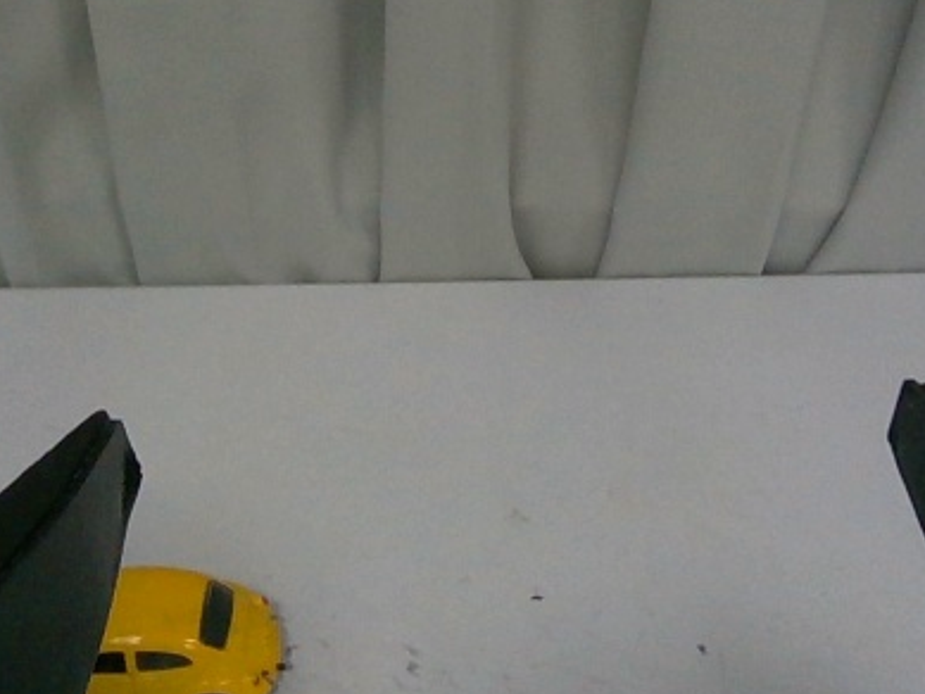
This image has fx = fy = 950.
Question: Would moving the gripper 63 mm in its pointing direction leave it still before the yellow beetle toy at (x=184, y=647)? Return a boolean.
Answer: true

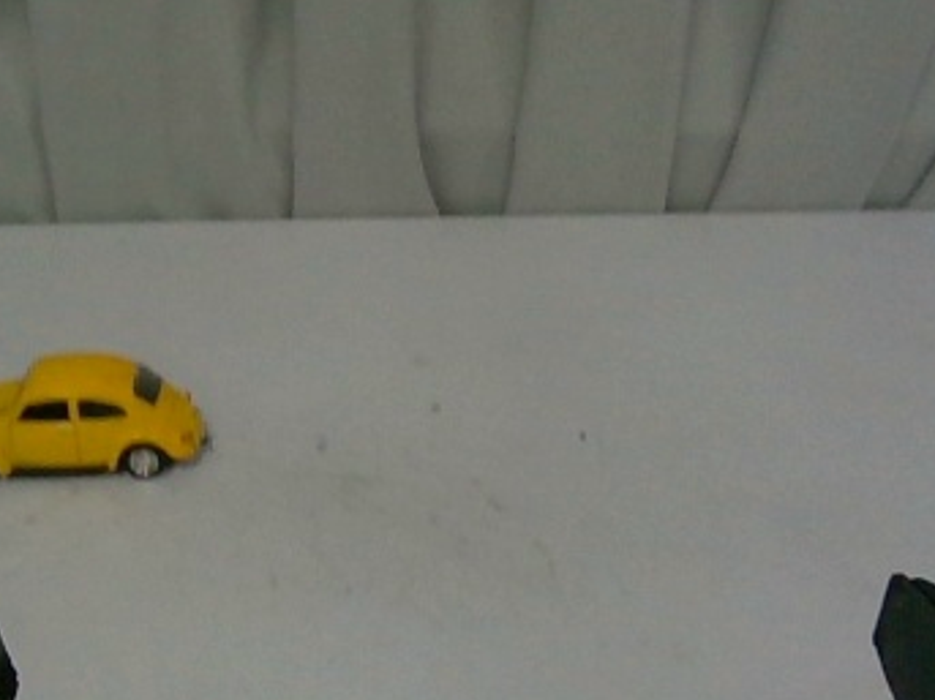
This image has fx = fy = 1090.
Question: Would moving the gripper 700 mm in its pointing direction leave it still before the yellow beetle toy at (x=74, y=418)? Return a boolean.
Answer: false

